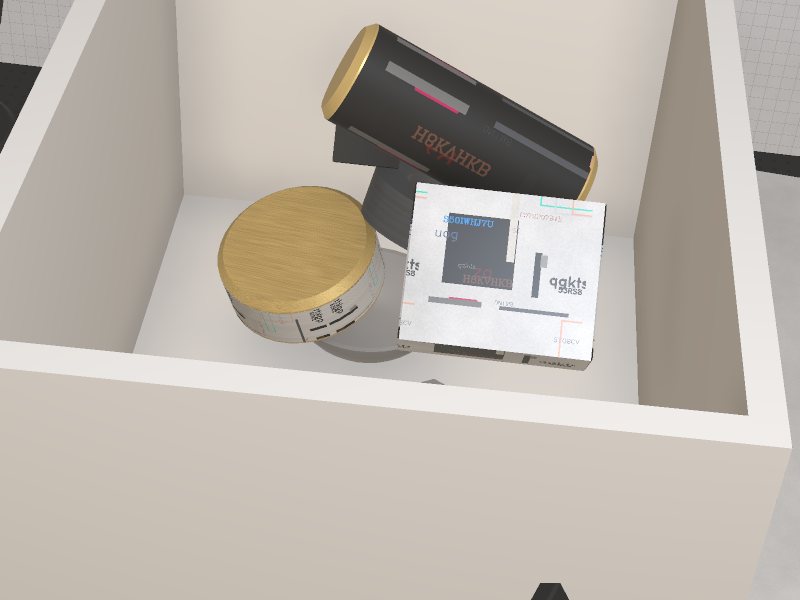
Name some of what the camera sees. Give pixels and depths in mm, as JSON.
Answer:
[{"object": "can", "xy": [451, 122], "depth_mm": 776}]

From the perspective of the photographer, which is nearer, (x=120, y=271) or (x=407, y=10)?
(x=120, y=271)

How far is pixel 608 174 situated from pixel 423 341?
0.782 ft

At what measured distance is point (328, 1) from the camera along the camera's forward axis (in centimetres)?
88.3

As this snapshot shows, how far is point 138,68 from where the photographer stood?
0.812 m

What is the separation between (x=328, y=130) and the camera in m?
0.938

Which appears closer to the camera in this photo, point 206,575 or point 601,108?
point 206,575

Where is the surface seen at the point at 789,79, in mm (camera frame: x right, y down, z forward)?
(305, -173, 1262)

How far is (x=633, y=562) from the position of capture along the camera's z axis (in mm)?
577

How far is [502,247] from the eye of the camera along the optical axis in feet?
2.491

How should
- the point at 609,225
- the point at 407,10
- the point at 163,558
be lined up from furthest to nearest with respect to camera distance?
the point at 609,225, the point at 407,10, the point at 163,558

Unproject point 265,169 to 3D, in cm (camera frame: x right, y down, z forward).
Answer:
(-8.0, -7.8, 96.0)

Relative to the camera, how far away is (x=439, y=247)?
0.759 metres

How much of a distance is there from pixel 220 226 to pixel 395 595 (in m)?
0.401

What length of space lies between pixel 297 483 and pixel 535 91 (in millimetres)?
403

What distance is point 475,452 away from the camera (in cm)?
54.9

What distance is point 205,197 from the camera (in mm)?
977

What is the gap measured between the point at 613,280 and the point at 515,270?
193 millimetres
